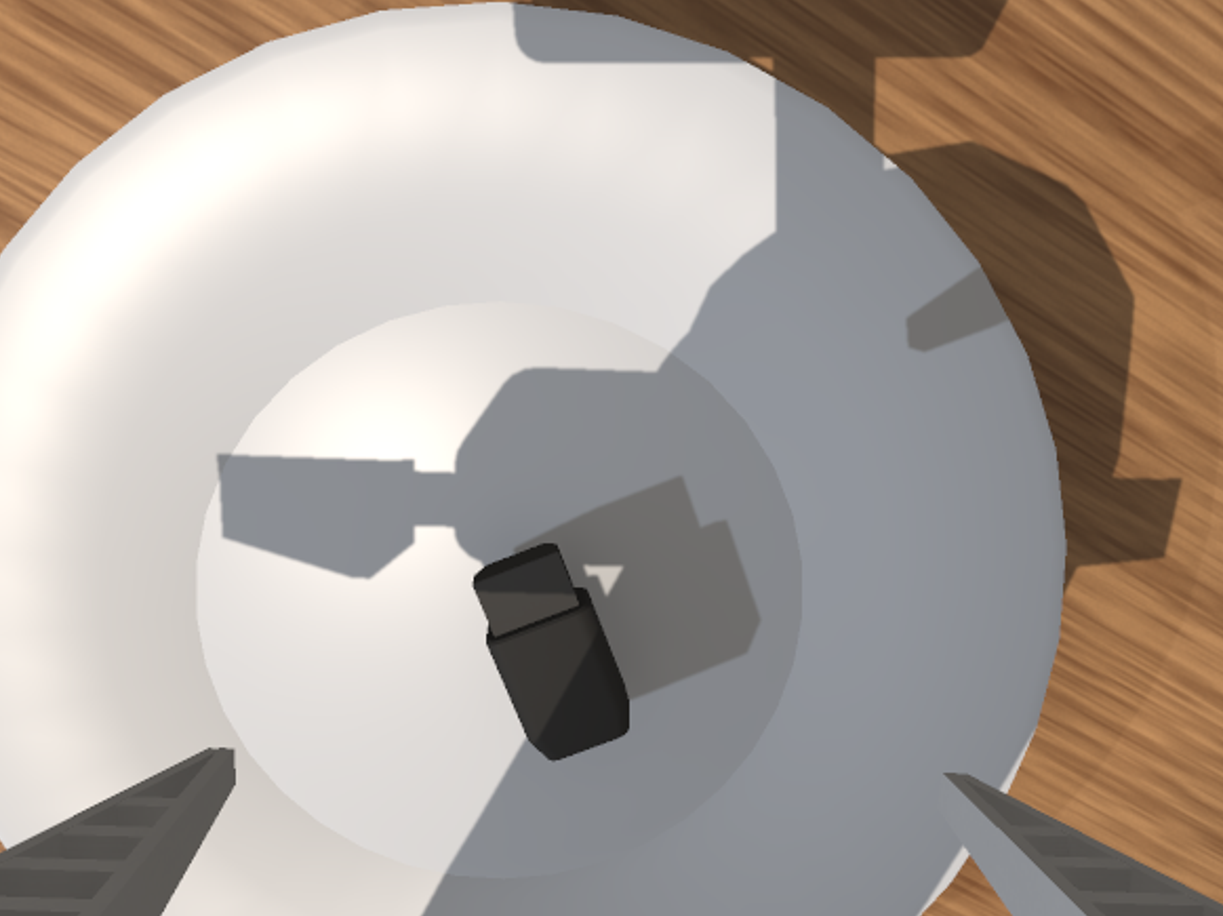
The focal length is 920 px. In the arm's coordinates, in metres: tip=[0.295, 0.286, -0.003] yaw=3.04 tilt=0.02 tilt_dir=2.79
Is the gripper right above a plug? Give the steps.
Plug: at (552, 653)
Going straight down, the gripper lands at: (570, 646)
Offset right in the picture ~ -0.003 m
Offset up in the picture ~ -0.001 m
Picture right, in the arm's axes = (cos(yaw), sin(yaw)) = (cos(3.04), sin(3.04)) = (-0.995, 0.101)
Picture up, in the arm's axes = (-sin(yaw), cos(yaw)) = (-0.101, -0.995)
Move = offset right * picture right + offset up * picture up = -0.003 * (-0.995, 0.101) + (-0.001) * (-0.101, -0.995) = (0.003, 0.001) m
Goal = tip + move = (0.295, 0.286) + (0.003, 0.001) = (0.298, 0.287) m
Distance to move = sqrt(0.003**2 + 0.001**2) = 0.003 m
Lined up (within 0.02 m)? 0.003 < 0.02, so yes
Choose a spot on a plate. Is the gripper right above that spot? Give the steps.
Plate: at (438, 405)
Going straight down, the gripper lands at: (570, 646)
Offset right in the picture ~ -0.029 m
Offset up in the picture ~ 0.045 m
Picture right, in the arm's axes = (cos(yaw), sin(yaw)) = (cos(3.04), sin(3.04)) = (-0.995, 0.101)
Picture up, in the arm's axes = (-sin(yaw), cos(yaw)) = (-0.101, -0.995)
Move = offset right * picture right + offset up * picture up = -0.029 * (-0.995, 0.101) + 0.045 * (-0.101, -0.995) = (0.024, -0.048) m
Goal = tip + move = (0.295, 0.286) + (0.024, -0.048) = (0.319, 0.238) m
Distance to move = sqrt(0.024**2 + (-0.048)**2) = 0.054 m
Lined up (within 0.02 m)? 0.054 >= 0.02, so no
